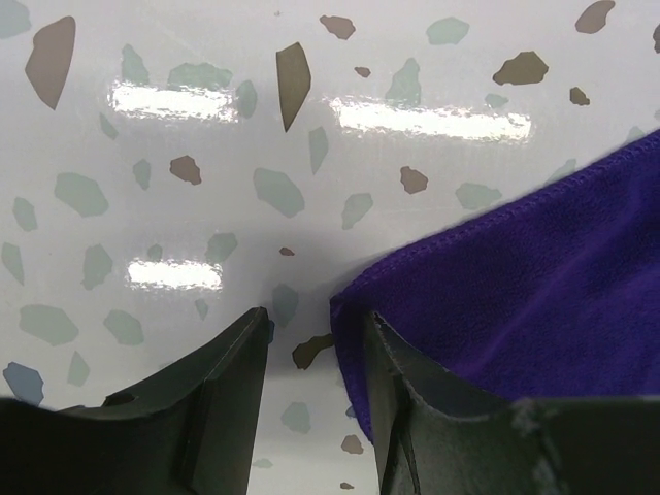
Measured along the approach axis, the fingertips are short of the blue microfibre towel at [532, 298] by 1 cm.
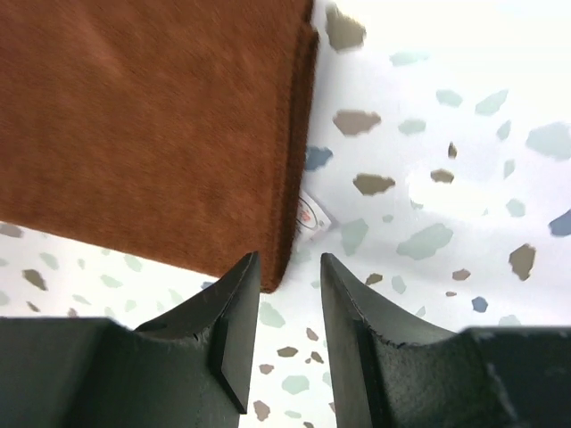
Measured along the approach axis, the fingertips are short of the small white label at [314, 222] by 4 cm.
